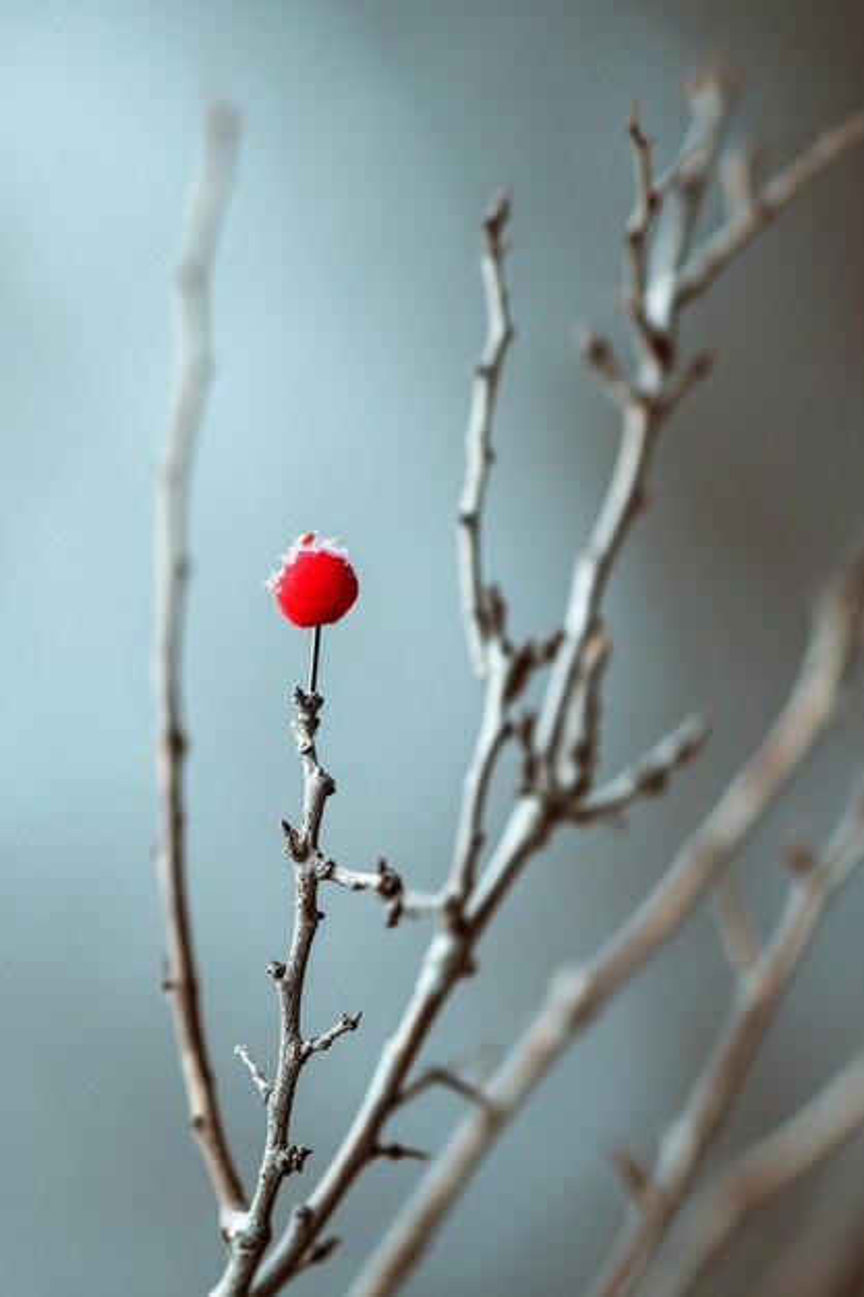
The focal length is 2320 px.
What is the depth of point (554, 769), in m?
0.199
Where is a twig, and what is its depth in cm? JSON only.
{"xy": [170, 626], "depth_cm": 20.5}
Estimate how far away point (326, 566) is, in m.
0.231
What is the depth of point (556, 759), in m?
0.200
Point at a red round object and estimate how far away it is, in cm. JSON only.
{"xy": [315, 583], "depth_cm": 23.1}
